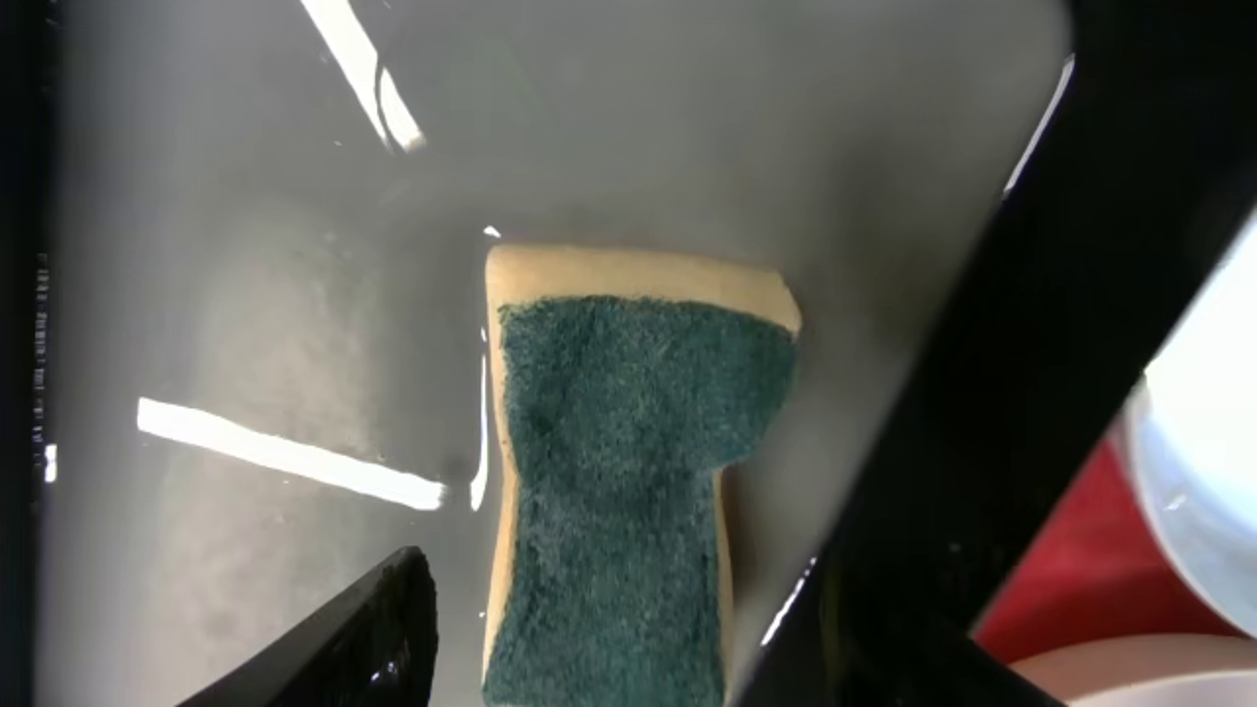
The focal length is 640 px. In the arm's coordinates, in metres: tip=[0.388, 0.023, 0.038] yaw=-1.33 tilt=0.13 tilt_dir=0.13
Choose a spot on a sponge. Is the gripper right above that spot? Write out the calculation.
Sponge: at (643, 336)
Where the gripper would land: (623, 512)
Gap right in the image ≈ 0.003 m
Gap up in the image ≈ 0.033 m
Image right, in the arm's axes = (cos(yaw), sin(yaw)) = (cos(-1.33), sin(-1.33)) = (0.238, -0.971)
Image up, in the arm's axes = (-sin(yaw), cos(yaw)) = (0.971, 0.238)
Move = gap right × image right + gap up × image up = 0.003 × (0.238, -0.971) + 0.033 × (0.971, 0.238) = (0.033, 0.005) m
Goal = tip + move = (0.388, 0.023) + (0.033, 0.005) = (0.421, 0.028) m
Length of the move = √(0.033² + 0.005²) = 0.033 m
Lined up (within 0.02 m)? 0.033 ≥ 0.02, so no
